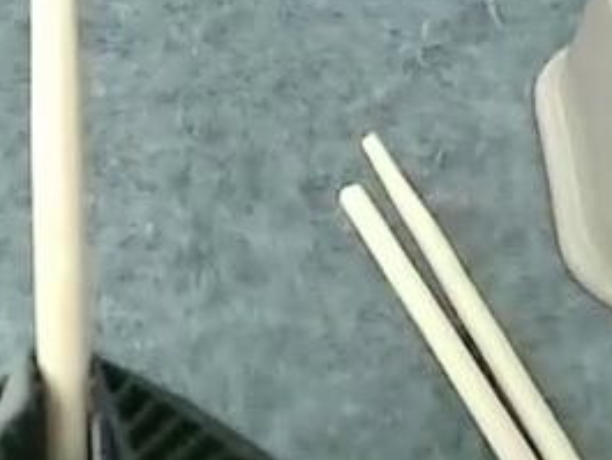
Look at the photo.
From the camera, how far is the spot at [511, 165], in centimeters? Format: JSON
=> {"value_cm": 24.4}
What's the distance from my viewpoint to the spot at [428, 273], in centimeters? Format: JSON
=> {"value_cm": 22.9}
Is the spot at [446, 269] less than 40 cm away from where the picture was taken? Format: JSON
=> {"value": true}
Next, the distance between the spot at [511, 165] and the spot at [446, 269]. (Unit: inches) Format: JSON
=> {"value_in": 1.3}
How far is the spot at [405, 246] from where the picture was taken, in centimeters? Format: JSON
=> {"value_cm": 23.2}
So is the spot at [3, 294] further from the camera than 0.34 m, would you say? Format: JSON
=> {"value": false}
